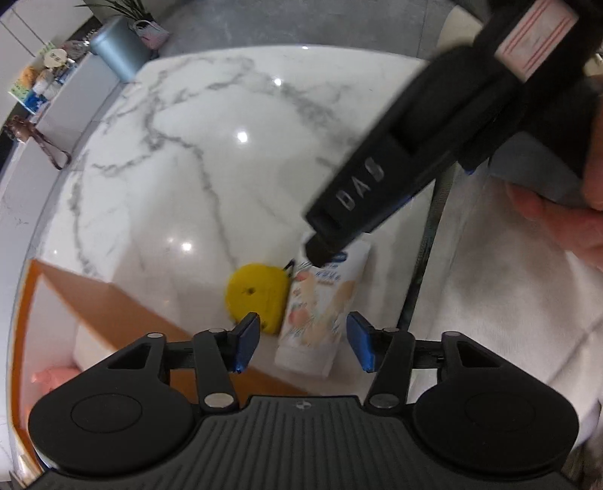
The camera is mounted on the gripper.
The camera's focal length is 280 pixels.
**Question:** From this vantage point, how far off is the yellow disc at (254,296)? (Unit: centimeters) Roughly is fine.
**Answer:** 22 centimetres.

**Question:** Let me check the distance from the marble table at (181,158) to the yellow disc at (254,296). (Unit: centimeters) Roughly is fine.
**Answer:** 21 centimetres.

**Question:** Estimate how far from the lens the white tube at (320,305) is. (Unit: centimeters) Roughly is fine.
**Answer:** 20 centimetres.

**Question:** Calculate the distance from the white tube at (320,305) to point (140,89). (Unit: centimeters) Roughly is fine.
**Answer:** 51 centimetres.

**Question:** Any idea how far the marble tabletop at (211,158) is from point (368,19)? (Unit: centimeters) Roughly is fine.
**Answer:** 121 centimetres.

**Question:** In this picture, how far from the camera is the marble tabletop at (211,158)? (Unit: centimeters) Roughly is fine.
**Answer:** 30 centimetres.

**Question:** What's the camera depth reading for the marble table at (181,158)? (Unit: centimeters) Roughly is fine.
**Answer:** 31 centimetres.

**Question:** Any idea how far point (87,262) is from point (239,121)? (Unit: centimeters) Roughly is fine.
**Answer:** 28 centimetres.

